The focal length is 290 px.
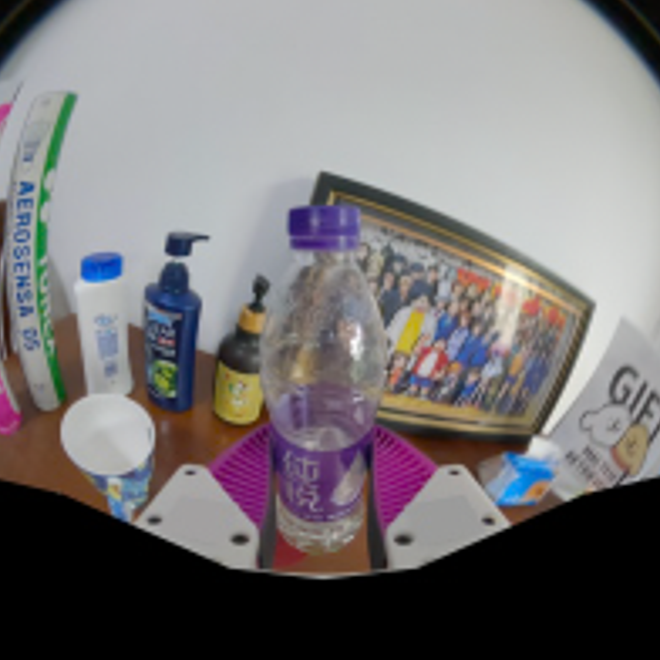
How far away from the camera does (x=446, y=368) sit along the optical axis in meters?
0.446

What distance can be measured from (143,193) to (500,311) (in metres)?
0.634

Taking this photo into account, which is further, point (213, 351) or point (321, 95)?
point (213, 351)

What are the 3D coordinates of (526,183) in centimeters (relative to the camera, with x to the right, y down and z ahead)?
(35.6, -25.4, 38.5)

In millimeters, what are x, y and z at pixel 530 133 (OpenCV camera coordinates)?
(373, -351, 342)

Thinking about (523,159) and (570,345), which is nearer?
(523,159)

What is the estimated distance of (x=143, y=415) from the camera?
22.1 cm

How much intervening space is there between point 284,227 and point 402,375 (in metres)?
0.290

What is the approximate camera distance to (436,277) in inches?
15.94

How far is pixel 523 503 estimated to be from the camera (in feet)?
1.120

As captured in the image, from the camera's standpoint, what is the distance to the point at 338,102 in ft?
1.123

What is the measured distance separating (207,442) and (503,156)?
0.633 meters

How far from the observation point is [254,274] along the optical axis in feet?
1.482

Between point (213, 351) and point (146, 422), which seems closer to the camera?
point (146, 422)

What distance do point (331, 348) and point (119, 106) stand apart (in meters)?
0.615

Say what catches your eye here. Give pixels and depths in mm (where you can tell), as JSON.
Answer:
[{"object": "dark pump bottle", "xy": [173, 314], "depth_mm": 293}, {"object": "white cup", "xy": [109, 446], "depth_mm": 201}, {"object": "clear water bottle", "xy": [324, 392]}]

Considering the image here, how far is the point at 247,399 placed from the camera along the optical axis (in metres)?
0.350

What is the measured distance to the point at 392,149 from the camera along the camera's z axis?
1.229 ft
